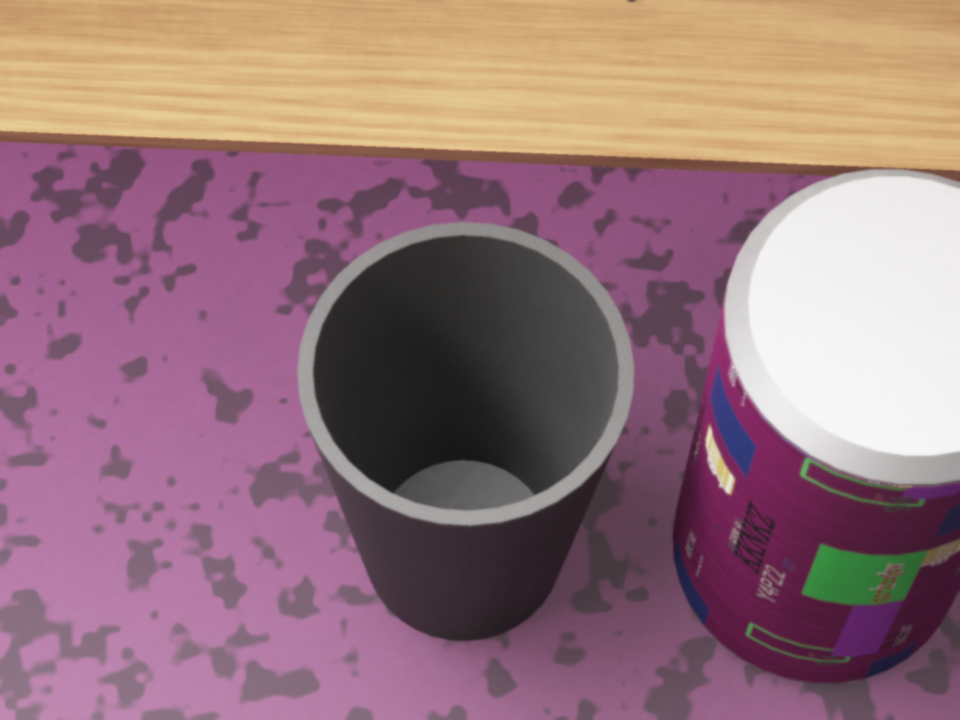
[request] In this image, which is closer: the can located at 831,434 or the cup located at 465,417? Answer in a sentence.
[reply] The can is in front.
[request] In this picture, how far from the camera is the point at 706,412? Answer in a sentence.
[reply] It's about 0.466 meters away.
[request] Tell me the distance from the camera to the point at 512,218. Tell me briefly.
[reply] 0.579 meters from the camera.
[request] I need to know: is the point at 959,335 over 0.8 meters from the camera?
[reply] no
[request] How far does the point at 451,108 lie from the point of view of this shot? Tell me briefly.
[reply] Somewhere near 0.587 meters.
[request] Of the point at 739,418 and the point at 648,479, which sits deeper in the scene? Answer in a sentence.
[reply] The point at 648,479 is farther.
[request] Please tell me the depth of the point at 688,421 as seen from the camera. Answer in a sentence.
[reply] Its depth is about 0.556 meters.
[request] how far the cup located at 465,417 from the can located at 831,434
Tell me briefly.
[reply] Roughly 0.127 meters.
